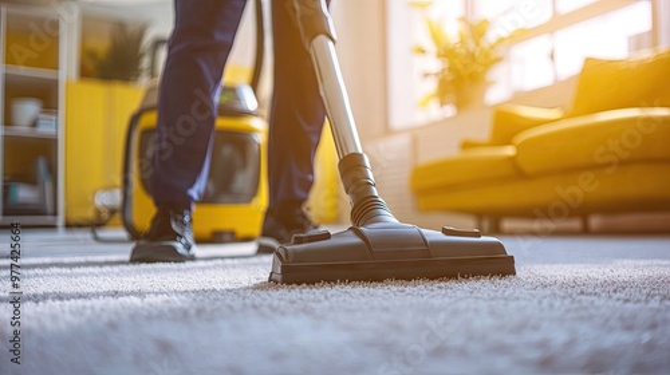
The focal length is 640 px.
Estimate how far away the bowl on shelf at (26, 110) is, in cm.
421.1
